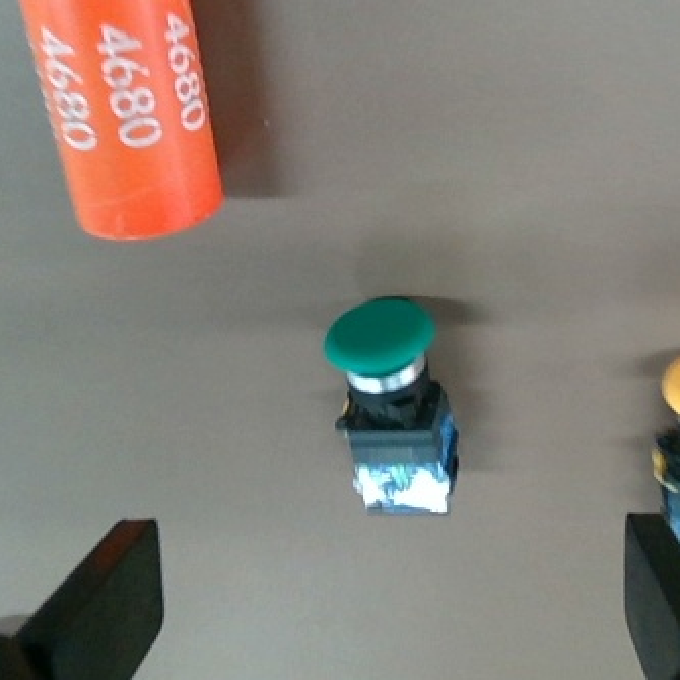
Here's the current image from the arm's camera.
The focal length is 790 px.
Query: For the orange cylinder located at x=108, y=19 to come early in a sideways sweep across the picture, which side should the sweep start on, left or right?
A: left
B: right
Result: A: left
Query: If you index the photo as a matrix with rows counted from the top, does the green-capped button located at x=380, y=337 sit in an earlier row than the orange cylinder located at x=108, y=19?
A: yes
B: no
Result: B: no
